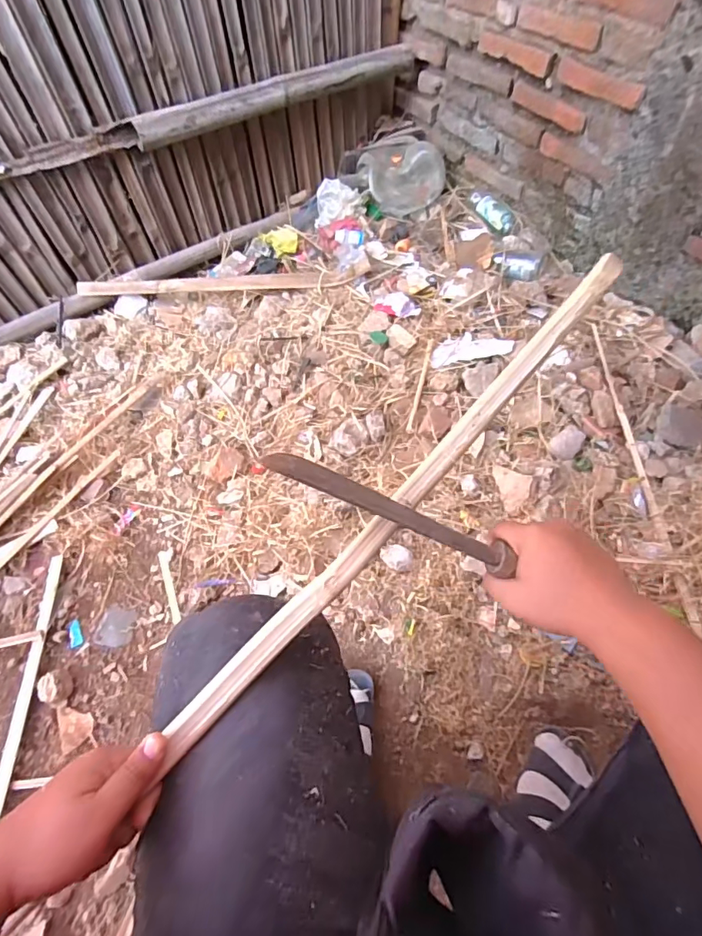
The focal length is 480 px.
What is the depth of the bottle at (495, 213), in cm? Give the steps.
Edges: (474, 192), (512, 232)
Actual size ≈ 14.8 cm
Size in the image = √((512 - 474)² + (232 - 192)²) = 55 px
Distance = focal length · actual size / size in the image = 480 · 14.8 / 55 = 129.2 cm
